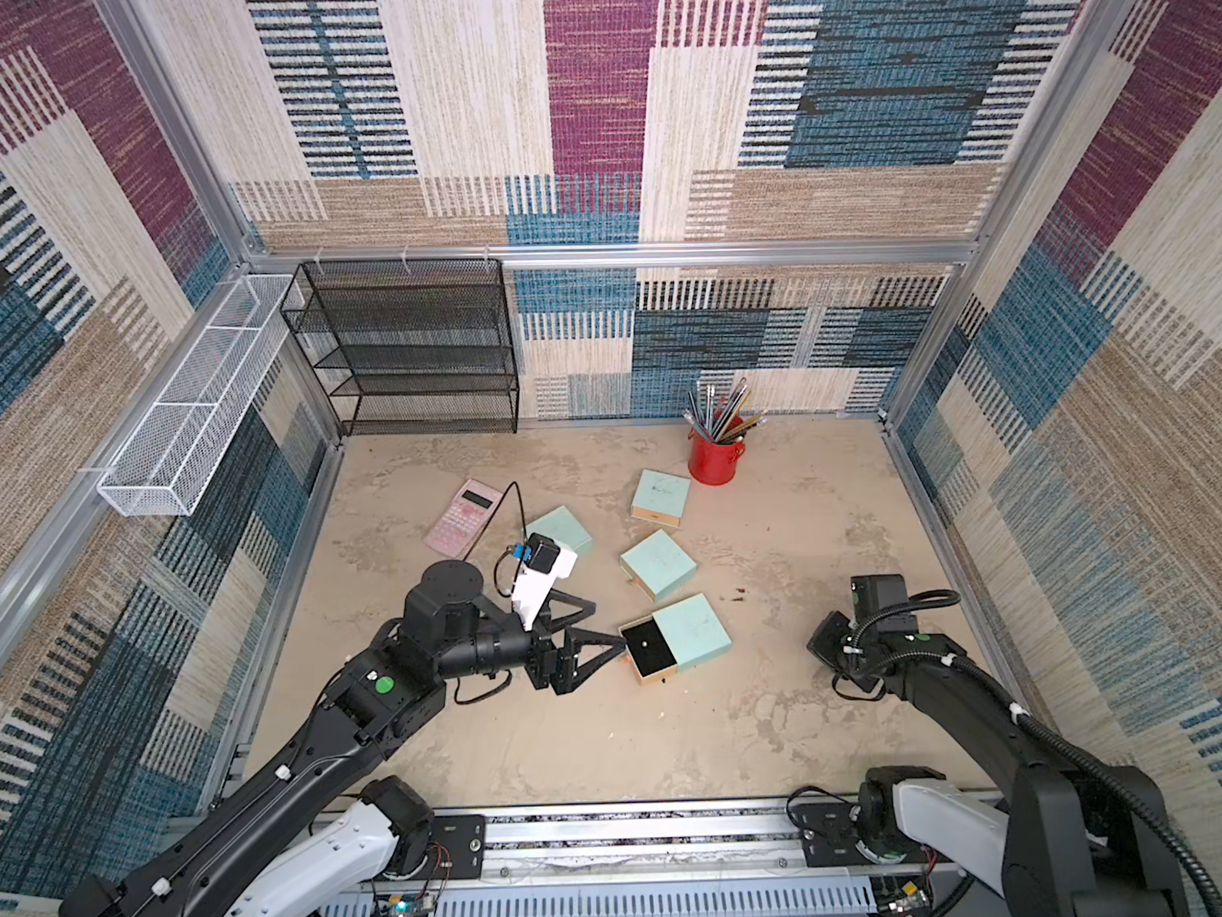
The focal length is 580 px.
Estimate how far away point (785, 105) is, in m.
0.804
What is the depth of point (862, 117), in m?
0.816
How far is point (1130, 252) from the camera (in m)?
0.707
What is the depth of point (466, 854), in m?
0.740
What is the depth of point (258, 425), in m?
0.995
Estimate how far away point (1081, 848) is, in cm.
41.4
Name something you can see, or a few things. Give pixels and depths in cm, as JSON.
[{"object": "back mint jewelry box", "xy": [658, 497], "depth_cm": 107.3}, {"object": "pencils bundle in cup", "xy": [721, 421], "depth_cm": 109.0}, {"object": "middle mint jewelry box", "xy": [657, 565], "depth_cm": 97.6}, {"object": "black wire shelf rack", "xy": [411, 341], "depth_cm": 110.8}, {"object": "red pencil cup", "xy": [713, 463], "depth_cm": 111.2}]
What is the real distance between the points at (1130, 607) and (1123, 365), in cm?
29.9
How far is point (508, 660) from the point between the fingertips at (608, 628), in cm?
12.5
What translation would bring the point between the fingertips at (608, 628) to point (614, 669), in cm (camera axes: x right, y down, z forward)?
1.5, 12.4, 23.7
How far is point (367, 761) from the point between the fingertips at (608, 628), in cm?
27.8
